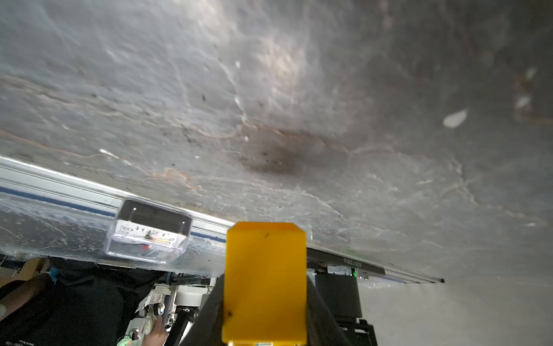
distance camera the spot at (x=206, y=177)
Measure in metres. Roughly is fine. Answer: ~0.12 m.
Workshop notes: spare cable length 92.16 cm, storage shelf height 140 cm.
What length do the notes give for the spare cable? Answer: 92.16 cm
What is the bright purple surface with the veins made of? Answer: It's grey, not purple.
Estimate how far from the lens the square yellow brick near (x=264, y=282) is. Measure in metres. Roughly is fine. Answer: ~0.07 m.
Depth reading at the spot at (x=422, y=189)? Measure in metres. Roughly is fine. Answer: ~0.11 m.
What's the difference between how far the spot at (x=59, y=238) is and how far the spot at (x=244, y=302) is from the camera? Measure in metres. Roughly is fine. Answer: ~0.22 m.
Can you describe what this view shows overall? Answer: A camera looks down on a grey, marbled surface with pale veins and some brownish marks. A yellow-orange block stands out near the bottom, with a pale metallic rail and a small clear-lidded box to its left. Dark and white equipment is crowded along the lower edge.
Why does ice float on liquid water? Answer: Ice floats because water expands as it freezes, making ice less dense than liquid water.
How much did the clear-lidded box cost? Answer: I can't tell what the box cost from a photo.
